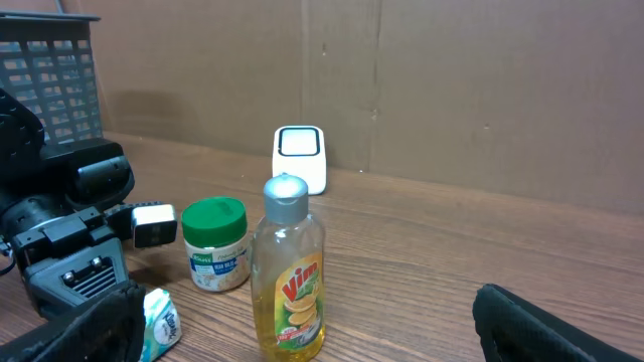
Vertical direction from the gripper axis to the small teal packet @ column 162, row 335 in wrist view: down
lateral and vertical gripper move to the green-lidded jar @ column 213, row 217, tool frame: left 10.9 centimetres, then down 10.3 centimetres
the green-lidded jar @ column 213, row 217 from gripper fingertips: 26.2 centimetres
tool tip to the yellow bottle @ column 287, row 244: 13.5 centimetres
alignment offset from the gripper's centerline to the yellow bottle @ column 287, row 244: left 2.3 centimetres, then down 6.5 centimetres
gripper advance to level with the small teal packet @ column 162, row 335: 12.3 centimetres
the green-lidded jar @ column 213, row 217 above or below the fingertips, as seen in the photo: above
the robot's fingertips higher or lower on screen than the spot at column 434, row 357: higher
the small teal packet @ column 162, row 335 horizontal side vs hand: left
